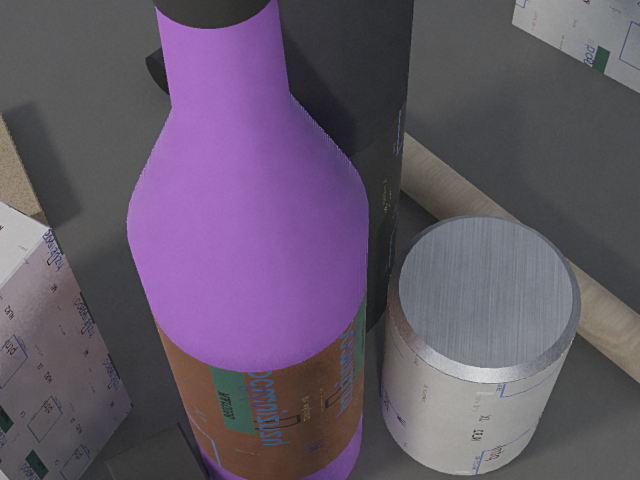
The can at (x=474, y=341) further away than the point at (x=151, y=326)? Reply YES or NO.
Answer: NO
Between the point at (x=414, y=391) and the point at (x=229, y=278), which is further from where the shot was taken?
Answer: the point at (x=414, y=391)
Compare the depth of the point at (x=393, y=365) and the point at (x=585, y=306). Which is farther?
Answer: the point at (x=585, y=306)
